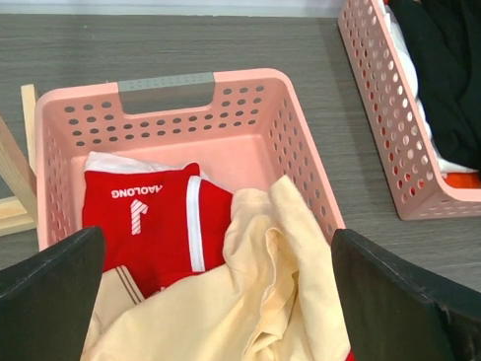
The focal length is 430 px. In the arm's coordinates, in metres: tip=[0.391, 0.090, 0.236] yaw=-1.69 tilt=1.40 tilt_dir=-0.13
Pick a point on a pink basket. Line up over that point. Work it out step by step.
Pink basket: at (427, 198)
Where the gripper would land: (197, 330)
Offset right in the picture: about 0.194 m
Offset up in the picture: about 0.114 m
Picture right, in the arm's axes = (cos(yaw), sin(yaw)) = (cos(-1.69), sin(-1.69)) = (-0.119, -0.993)
Picture up, in the arm's axes = (-sin(yaw), cos(yaw)) = (0.993, -0.119)
Move = offset right * picture right + offset up * picture up = 0.194 * (-0.119, -0.993) + 0.114 * (0.993, -0.119) = (0.090, -0.206) m
Target = tip + move = (0.391, 0.090) + (0.090, -0.206) = (0.481, -0.116) m
Length of the move = sqrt(0.090^2 + (-0.206)^2) = 0.225 m
Lined up before moving (within 0.02 m)? 0.225 >= 0.02, so no
